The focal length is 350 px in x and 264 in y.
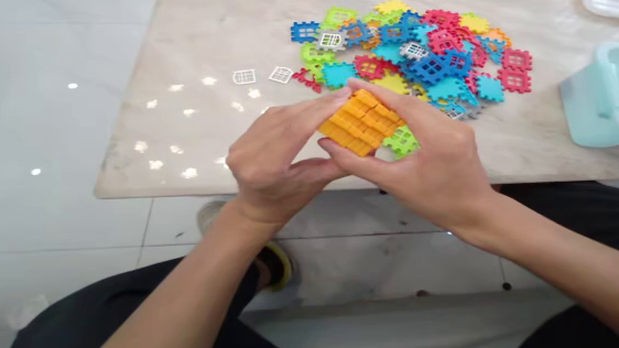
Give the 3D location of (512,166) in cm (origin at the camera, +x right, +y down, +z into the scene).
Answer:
(28.2, -0.8, 47.7)

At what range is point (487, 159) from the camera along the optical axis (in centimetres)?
48.2

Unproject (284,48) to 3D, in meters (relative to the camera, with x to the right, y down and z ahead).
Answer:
(-0.045, -0.255, 0.515)

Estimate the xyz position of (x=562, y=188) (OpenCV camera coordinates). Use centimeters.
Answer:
(36.2, 3.2, 49.6)

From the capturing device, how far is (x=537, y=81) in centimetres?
48.7

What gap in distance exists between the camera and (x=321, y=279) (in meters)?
0.930

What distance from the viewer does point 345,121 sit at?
9.62 inches

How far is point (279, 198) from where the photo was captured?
289 mm

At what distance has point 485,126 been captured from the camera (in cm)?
48.5

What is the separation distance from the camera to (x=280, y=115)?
27.8cm

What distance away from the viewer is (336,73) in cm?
49.1

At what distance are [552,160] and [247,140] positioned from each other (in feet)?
1.442

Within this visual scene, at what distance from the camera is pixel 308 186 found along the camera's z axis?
0.291 meters

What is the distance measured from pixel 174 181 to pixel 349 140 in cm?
32.8
